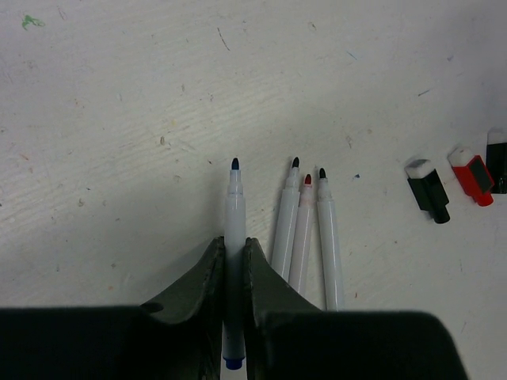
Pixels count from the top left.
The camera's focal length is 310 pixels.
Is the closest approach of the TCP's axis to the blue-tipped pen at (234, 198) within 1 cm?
nope
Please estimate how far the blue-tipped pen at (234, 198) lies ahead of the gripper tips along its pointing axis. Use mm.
6 mm
